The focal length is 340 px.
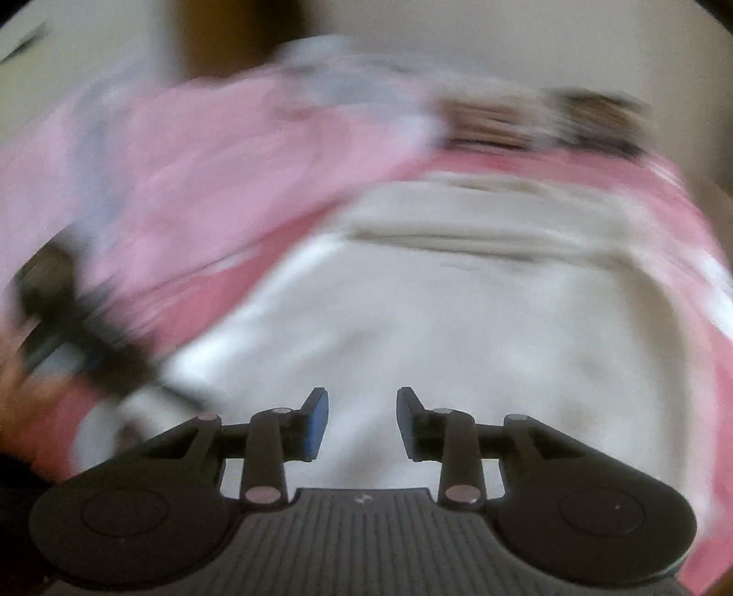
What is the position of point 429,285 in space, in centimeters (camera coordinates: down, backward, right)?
(-2.8, -32.9, 6.3)

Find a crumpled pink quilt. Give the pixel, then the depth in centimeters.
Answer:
[183, 174], 50.2 centimeters

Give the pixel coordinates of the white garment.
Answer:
[435, 330]

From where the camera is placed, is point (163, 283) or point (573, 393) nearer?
point (573, 393)

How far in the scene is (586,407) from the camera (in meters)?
0.181

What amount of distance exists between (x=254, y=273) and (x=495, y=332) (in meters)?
0.304

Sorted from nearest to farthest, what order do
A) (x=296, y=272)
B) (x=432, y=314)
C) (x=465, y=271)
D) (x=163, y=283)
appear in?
(x=432, y=314) → (x=465, y=271) → (x=296, y=272) → (x=163, y=283)

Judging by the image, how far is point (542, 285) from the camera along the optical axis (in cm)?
29.2

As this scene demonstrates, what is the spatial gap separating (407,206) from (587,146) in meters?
0.634

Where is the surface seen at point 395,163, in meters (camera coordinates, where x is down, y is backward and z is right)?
(-0.293, -0.623, 0.060)

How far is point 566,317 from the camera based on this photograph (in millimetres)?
251

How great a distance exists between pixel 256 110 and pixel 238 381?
0.604 m

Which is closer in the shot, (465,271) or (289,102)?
(465,271)

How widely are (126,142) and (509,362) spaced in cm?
70.9

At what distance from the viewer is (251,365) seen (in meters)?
0.287

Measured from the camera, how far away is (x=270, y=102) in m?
0.627

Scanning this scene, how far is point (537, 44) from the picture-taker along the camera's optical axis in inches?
42.90

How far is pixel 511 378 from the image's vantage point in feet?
0.716

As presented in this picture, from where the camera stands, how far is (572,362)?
8.41 inches
